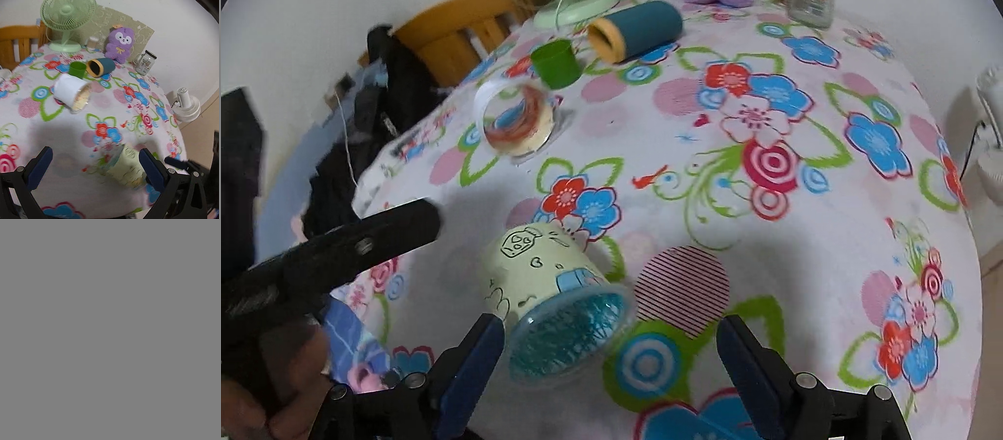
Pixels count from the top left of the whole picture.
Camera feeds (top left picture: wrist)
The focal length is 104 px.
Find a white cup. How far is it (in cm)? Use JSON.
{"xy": [70, 92], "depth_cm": 19.2}
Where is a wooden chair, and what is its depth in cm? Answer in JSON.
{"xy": [21, 46], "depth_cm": 43.0}
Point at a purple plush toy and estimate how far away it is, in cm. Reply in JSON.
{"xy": [119, 44], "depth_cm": 41.8}
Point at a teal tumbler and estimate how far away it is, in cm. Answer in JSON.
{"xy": [101, 66], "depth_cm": 30.5}
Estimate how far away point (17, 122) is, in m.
0.18
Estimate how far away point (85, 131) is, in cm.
22.0
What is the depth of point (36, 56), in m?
0.33
